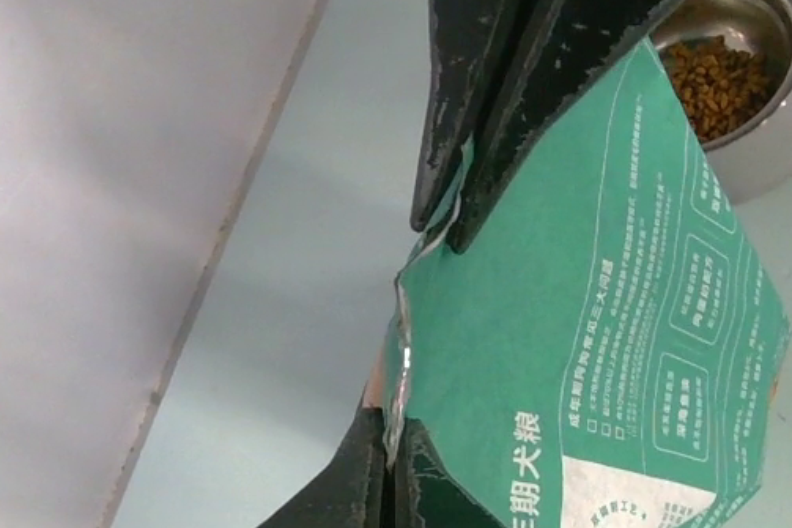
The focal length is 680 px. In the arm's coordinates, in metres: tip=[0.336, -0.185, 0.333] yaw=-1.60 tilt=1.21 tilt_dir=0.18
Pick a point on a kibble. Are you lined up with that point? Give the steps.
Kibble: at (717, 73)
Spot straight below the gripper: (646, 497)
Error right in the picture ~ 0.074 m
Error up in the picture ~ 0.262 m
Picture right, in the arm's axes = (cos(yaw), sin(yaw)) = (cos(-1.60), sin(-1.60)) = (-0.029, -1.000)
Picture up, in the arm's axes = (-sin(yaw), cos(yaw)) = (1.000, -0.029)
Move = error right * picture right + error up * picture up = 0.074 * (-0.029, -1.000) + 0.262 * (1.000, -0.029) = (0.260, -0.082) m
Target = tip + move = (0.336, -0.185) + (0.260, -0.082) = (0.596, -0.267) m
Length of the move = sqrt(0.260**2 + (-0.082)**2) = 0.273 m
Lined up (within 0.02 m)? 0.273 >= 0.02, so no
